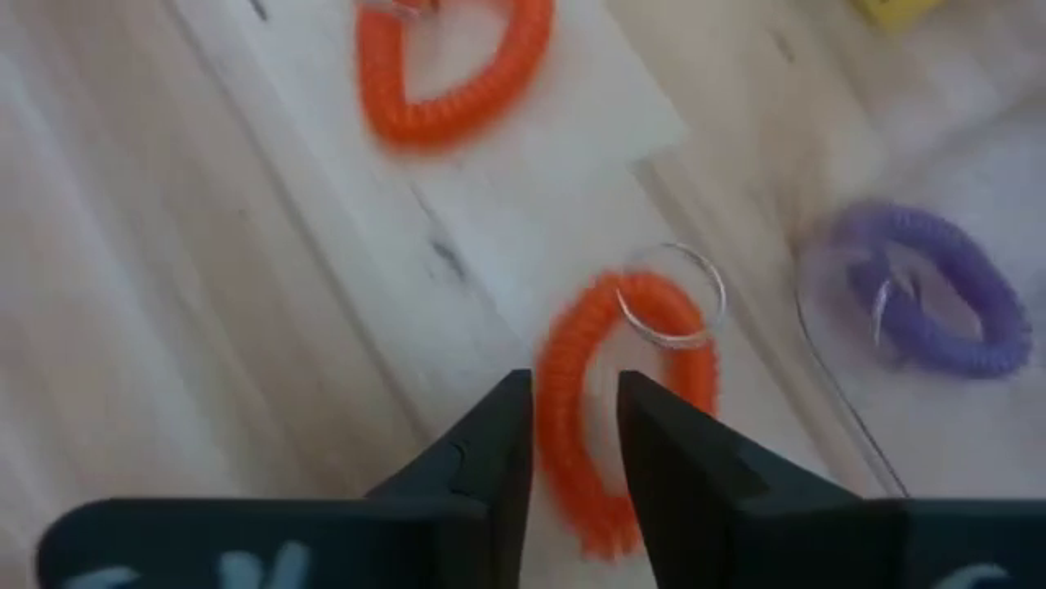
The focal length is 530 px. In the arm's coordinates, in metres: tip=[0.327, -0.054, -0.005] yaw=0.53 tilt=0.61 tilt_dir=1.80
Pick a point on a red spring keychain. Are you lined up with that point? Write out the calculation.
Red spring keychain: at (563, 393)
Where the gripper would land if lowered vertically: (576, 389)
Gap right in the image ≈ -0.004 m
Gap up in the image ≈ 0.000 m
Image right, in the arm's axes = (cos(yaw), sin(yaw)) = (cos(0.53), sin(0.53)) = (0.863, 0.506)
Image up, in the arm's axes = (-sin(yaw), cos(yaw)) = (-0.506, 0.863)
Move = gap right × image right + gap up × image up = -0.004 × (0.863, 0.506) + 0.000 × (-0.506, 0.863) = (-0.003, -0.002) m
New position = tip + move = (0.327, -0.054) + (-0.003, -0.002) = (0.324, -0.056) m
Length of the move = √((-0.003)² + (-0.002)²) = 0.004 m
Lined up (within 0.02 m)? 0.004 < 0.02, so yes
